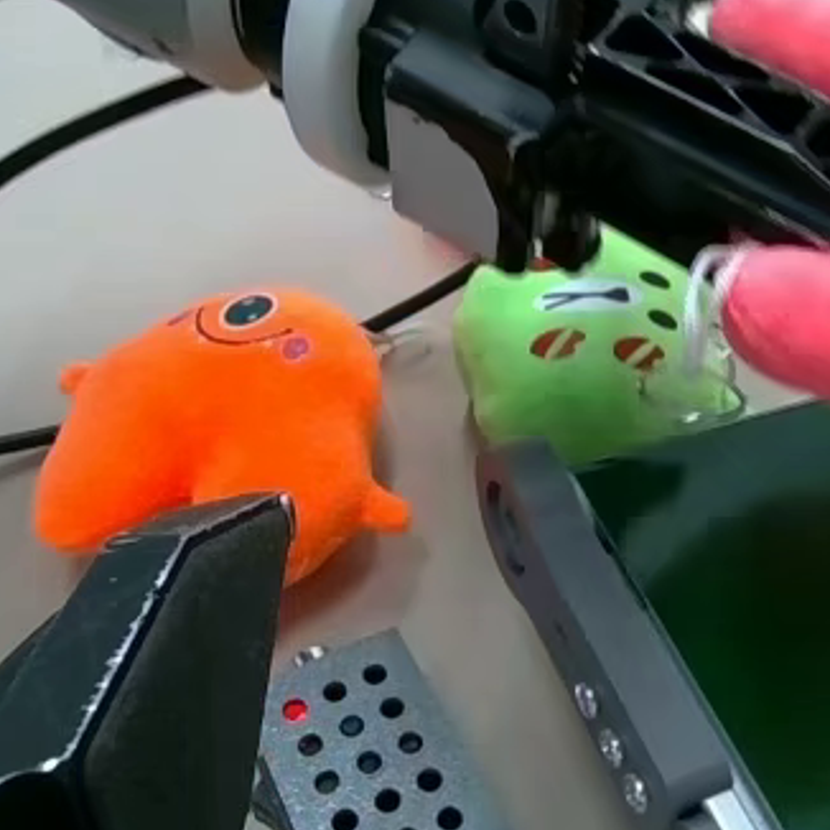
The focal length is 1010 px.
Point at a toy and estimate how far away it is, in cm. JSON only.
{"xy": [253, 393], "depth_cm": 26.4}
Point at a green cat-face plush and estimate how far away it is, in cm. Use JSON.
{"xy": [571, 360], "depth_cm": 27.2}
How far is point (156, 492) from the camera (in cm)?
26.0
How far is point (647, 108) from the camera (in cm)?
16.2
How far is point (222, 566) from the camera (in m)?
0.08
